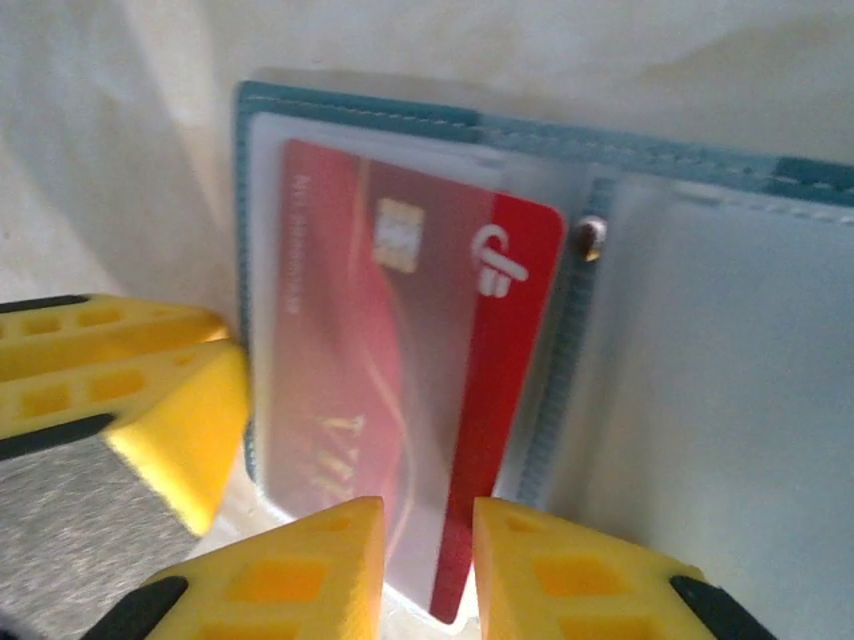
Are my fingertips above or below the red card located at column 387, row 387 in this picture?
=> below
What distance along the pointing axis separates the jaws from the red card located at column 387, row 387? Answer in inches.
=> 0.5 inches
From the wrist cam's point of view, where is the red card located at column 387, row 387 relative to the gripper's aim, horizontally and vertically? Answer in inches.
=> 0.3 inches to the left, 0.8 inches up
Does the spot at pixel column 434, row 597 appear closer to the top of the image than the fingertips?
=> no
